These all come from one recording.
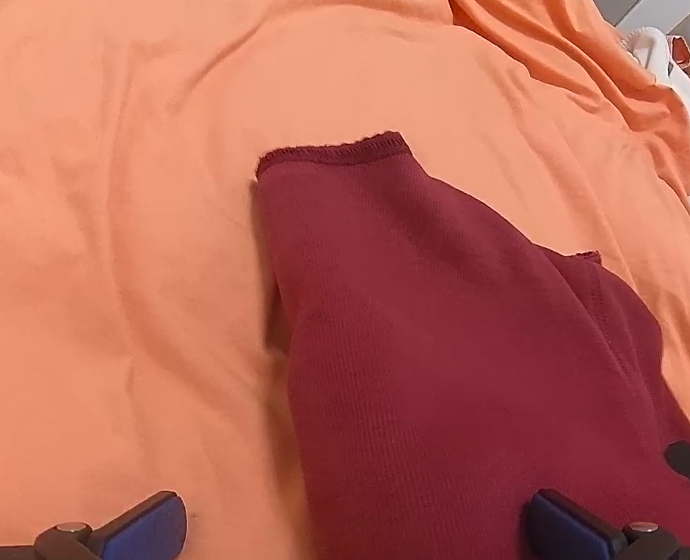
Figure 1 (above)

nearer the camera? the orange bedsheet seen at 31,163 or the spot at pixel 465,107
orange bedsheet seen at 31,163
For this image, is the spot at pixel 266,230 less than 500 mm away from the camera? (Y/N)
Y
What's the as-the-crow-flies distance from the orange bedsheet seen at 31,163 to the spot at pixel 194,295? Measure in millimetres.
100
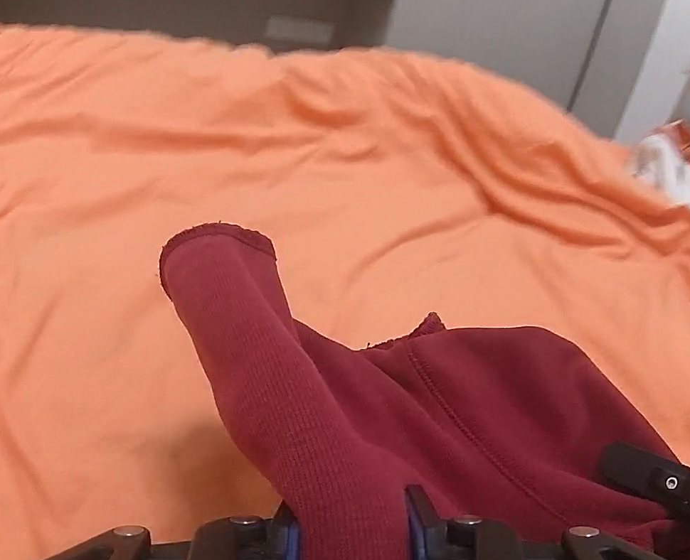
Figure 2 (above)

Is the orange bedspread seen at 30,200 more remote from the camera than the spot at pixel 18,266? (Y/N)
Y
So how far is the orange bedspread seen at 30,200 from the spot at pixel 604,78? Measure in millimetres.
1959
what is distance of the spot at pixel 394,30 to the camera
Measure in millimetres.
1558
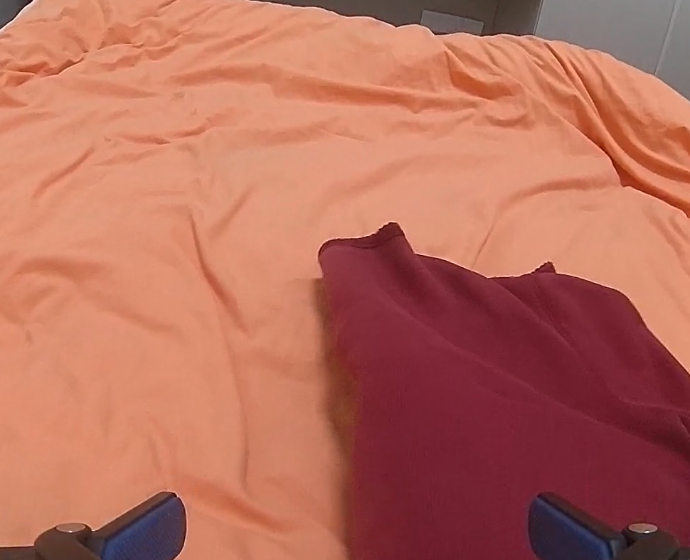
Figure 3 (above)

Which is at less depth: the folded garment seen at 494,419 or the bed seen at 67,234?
folded garment
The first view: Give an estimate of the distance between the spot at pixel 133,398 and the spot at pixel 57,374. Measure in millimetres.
28
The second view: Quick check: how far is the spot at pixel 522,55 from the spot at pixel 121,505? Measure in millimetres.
1841
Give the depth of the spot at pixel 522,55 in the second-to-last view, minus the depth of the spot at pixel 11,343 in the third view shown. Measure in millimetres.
1360
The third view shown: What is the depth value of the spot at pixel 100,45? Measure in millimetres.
901
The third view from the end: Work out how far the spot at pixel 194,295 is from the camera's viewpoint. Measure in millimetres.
200
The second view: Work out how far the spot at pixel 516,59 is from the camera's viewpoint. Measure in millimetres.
1684
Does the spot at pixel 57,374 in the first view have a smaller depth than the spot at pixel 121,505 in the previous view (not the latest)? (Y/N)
Y
